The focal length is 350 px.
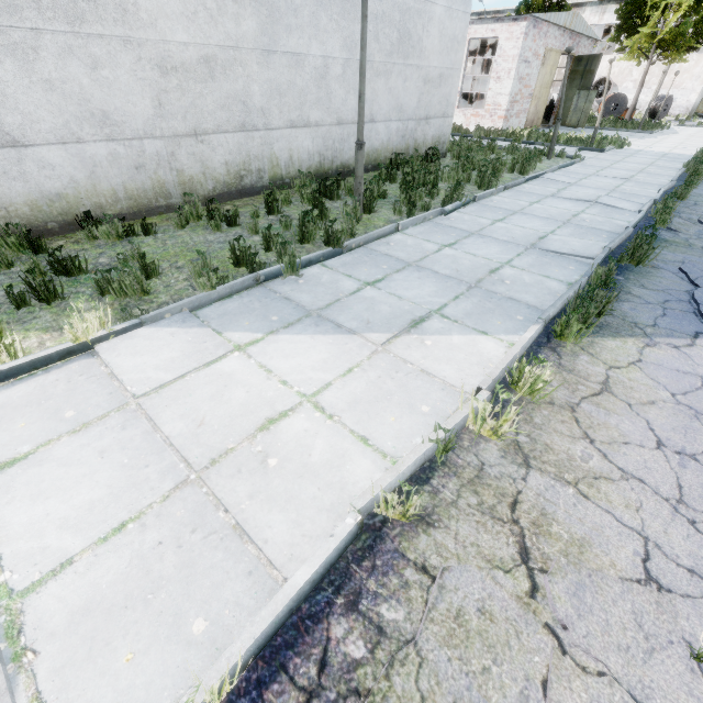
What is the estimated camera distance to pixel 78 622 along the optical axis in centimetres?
171

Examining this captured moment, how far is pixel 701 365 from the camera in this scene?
11.4 ft

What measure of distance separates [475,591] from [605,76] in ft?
187

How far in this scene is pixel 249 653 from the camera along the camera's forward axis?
5.06 feet

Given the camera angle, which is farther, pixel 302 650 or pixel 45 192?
pixel 45 192

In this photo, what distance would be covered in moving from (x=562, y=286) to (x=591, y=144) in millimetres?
16396

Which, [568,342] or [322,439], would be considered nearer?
[322,439]

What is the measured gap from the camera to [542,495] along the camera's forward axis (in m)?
2.31

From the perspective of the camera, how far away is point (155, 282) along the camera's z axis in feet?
15.0

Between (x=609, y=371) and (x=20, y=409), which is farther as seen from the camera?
(x=609, y=371)

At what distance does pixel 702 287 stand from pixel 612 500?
4.39 m

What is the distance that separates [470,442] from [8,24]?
24.6 ft

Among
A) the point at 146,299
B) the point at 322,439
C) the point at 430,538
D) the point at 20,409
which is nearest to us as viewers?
the point at 430,538

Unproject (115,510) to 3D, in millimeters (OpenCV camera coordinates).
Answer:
(-1448, 975, 2160)

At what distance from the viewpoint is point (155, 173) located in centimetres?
648

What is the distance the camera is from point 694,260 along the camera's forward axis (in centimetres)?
532

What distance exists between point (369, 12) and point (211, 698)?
11718 millimetres

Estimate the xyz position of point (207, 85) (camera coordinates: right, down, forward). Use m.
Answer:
(-2.67, -4.92, 6.49)

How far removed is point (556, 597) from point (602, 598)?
9.7 inches

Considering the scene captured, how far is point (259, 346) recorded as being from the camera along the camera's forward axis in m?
3.53

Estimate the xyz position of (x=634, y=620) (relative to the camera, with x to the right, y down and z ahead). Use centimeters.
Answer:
(141, 134, 175)

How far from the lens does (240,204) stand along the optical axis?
24.7 ft

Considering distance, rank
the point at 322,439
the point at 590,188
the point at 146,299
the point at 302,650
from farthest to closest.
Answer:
the point at 590,188
the point at 146,299
the point at 322,439
the point at 302,650
